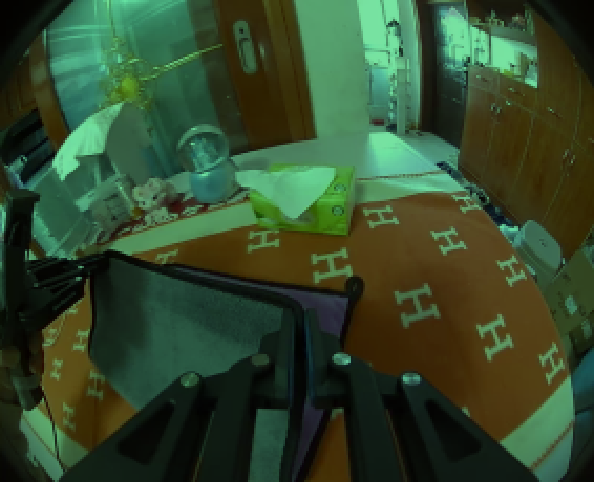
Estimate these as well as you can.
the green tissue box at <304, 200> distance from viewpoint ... 0.261 meters
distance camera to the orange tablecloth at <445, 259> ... 0.247 meters
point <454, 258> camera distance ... 0.244 meters
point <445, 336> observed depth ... 0.187 meters
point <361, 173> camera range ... 0.404 meters
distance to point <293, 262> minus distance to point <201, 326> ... 0.152 meters
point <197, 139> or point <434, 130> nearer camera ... Point <197, 139>
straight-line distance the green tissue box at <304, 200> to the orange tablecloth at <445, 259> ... 0.195 meters
